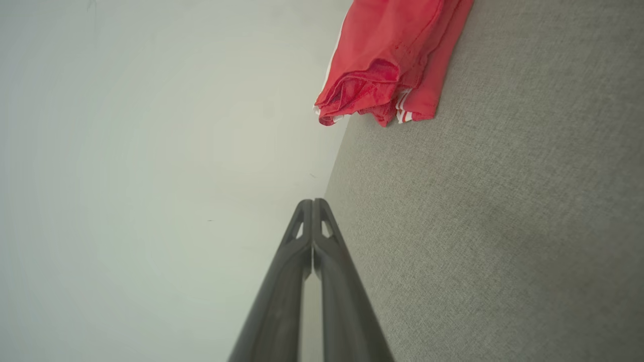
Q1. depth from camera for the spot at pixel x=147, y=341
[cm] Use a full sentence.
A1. The camera sees the spot at pixel x=147, y=341 at a depth of 83.3 centimeters.

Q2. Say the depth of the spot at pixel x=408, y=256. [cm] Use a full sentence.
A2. Along the camera's viewing axis, the spot at pixel x=408, y=256 is 22.5 centimeters out.

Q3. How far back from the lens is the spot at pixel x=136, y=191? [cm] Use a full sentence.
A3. The image puts the spot at pixel x=136, y=191 at a depth of 62.0 centimeters.

